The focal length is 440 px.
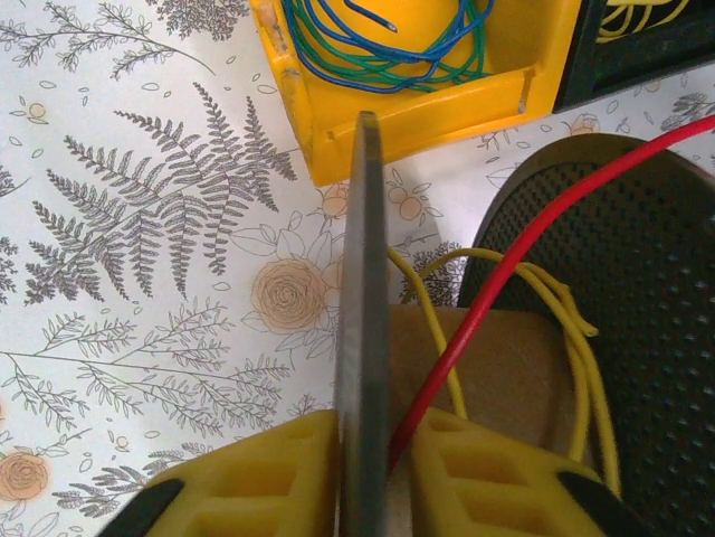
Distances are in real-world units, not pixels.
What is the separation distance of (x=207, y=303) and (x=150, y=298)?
30 mm

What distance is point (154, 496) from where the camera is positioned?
6.2 cm

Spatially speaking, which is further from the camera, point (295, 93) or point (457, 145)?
point (457, 145)

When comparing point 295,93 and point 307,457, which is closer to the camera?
point 307,457

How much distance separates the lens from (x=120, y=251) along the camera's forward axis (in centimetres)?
22.9

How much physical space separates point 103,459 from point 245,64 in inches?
8.91

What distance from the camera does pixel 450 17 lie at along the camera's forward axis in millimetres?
227

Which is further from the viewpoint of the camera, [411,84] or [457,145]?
[457,145]

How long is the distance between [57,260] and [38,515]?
0.460ft

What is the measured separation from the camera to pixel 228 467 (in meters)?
0.069

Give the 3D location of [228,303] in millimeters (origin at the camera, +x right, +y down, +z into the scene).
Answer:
(-72, 19, 234)

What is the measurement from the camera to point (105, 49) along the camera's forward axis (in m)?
0.222

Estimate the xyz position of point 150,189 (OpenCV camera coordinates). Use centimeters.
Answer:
(-11.1, -4.2, 22.8)

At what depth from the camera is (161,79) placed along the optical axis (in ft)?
0.738

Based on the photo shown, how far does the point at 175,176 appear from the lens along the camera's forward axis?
229 millimetres

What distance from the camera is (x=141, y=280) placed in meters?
0.231

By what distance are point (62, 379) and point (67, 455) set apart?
42 millimetres
